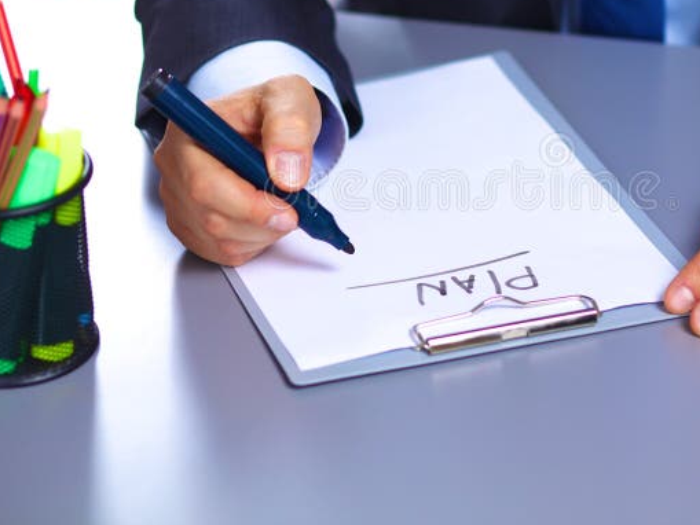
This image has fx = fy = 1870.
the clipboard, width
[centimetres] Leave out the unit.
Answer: 22.6
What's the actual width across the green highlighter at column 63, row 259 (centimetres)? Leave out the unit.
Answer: 2.1
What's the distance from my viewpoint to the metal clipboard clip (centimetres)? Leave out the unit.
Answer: 107.9
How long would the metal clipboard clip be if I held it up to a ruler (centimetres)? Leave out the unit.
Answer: 10.9
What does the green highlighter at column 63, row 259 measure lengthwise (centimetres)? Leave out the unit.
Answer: 12.9
